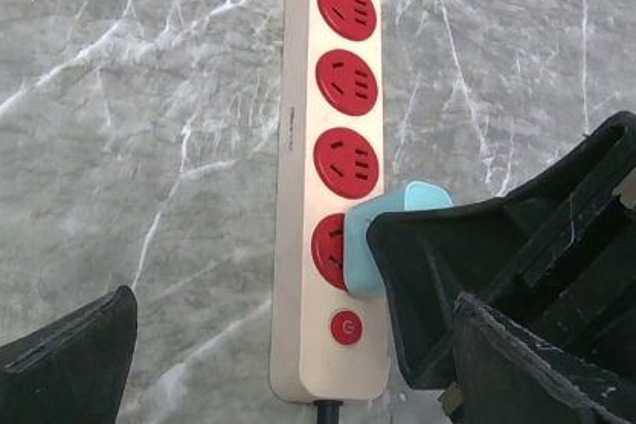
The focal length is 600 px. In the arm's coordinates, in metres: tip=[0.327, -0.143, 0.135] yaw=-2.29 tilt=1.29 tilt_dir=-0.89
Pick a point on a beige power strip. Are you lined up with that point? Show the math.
Beige power strip: pixel (327, 333)
Where the gripper would land if lowered vertically: (151, 367)
Gap right in the image ≈ 0.066 m
Gap up in the image ≈ 0.017 m
Image right, in the arm's axes = (cos(yaw), sin(yaw)) = (cos(-2.29), sin(-2.29)) = (-0.659, -0.752)
Image up, in the arm's axes = (-sin(yaw), cos(yaw)) = (0.752, -0.659)
Move = gap right × image right + gap up × image up = 0.066 × (-0.659, -0.752) + 0.017 × (0.752, -0.659) = (-0.031, -0.061) m
Target = tip + move = (0.327, -0.143) + (-0.031, -0.061) = (0.296, -0.204) m
Length of the move = √((-0.031)² + (-0.061)²) = 0.068 m
Lined up (within 0.02 m)? 0.068 ≥ 0.02, so no
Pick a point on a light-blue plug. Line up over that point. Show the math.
Light-blue plug: pixel (418, 195)
Where the gripper would land if lowered vertically: (151, 367)
Gap right in the image ≈ 0.078 m
Gap up in the image ≈ 0.066 m
Image right, in the arm's axes = (cos(yaw), sin(yaw)) = (cos(-2.29), sin(-2.29)) = (-0.659, -0.752)
Image up, in the arm's axes = (-sin(yaw), cos(yaw)) = (0.752, -0.659)
Move = gap right × image right + gap up × image up = 0.078 × (-0.659, -0.752) + 0.066 × (0.752, -0.659) = (-0.002, -0.102) m
Target = tip + move = (0.327, -0.143) + (-0.002, -0.102) = (0.325, -0.245) m
Length of the move = √((-0.002)² + (-0.102)²) = 0.102 m
Lined up before the move (within 0.02 m)? 0.102 ≥ 0.02, so no
